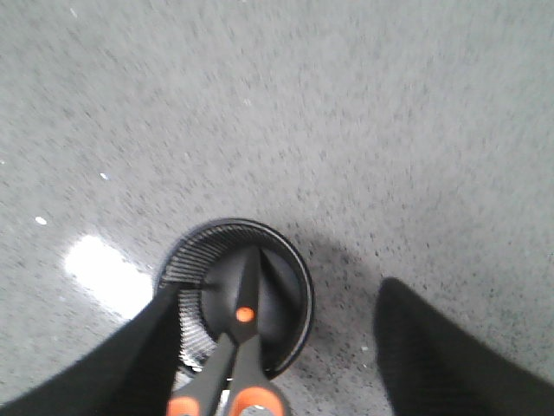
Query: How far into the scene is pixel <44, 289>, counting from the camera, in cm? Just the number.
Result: 32.5
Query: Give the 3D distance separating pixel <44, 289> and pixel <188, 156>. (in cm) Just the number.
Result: 14.8
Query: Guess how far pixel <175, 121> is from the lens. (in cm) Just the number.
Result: 35.3
